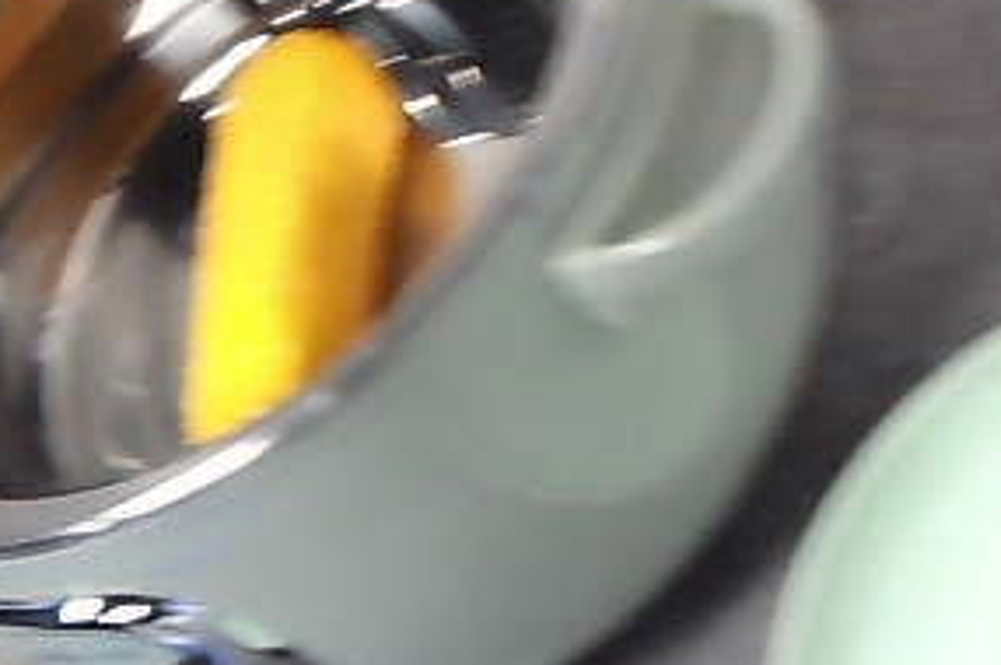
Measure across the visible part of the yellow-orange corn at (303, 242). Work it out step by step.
Physical size ≈ 4.7 cm
Opposite edges: (198, 226), (395, 257)
Apparent size = √((395 - 198)² + (257 - 226)²) = 199 px
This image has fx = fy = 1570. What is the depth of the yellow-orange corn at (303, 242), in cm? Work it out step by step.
Distance from the camera = focal length · physical size / apparent size = 1570 · 4.7 / 199 = 37.1 cm
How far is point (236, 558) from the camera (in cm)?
29.0
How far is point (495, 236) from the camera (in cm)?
27.4
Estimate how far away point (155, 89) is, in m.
0.425
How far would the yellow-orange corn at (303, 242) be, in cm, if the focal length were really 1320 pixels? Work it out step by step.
Distance from the camera = focal length · physical size / apparent size = 1320 · 4.7 / 199 = 31.2 cm
